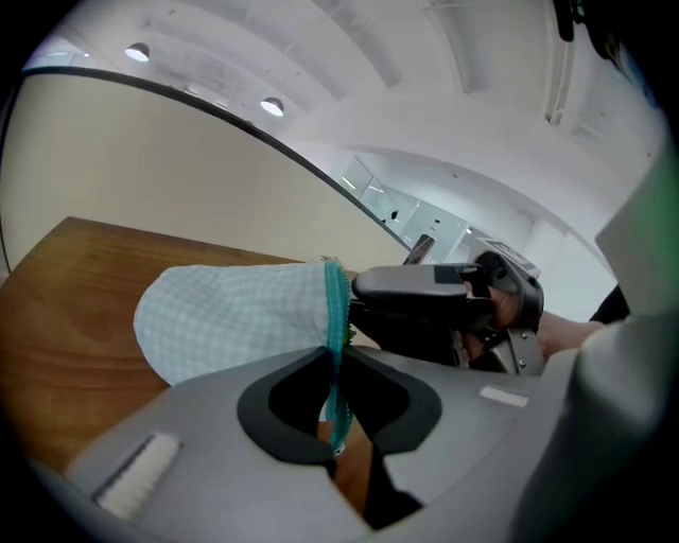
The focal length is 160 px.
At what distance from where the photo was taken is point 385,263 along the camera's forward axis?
965mm

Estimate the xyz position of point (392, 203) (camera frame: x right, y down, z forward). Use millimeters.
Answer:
(1489, -1716, 3903)

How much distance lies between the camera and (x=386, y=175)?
142.42 inches

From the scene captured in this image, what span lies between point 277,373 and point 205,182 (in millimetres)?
365

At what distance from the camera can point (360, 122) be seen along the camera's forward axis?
7.846 feet

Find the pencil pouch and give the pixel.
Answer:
(228, 319)

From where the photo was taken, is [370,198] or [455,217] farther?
[370,198]

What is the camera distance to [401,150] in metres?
1.937

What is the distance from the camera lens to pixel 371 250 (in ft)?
2.552

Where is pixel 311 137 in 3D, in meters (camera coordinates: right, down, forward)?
(-0.595, -3.235, 3.266)

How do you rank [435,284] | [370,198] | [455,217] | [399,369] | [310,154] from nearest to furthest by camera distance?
1. [399,369]
2. [435,284]
3. [455,217]
4. [310,154]
5. [370,198]

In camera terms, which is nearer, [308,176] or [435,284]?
[435,284]

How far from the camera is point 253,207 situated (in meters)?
0.336

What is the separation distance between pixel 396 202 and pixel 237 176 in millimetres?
4279

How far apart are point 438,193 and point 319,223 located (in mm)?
3776

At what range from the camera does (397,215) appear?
3788 mm

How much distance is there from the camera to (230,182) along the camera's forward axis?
275 mm

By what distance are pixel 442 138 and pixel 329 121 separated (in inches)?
104.47
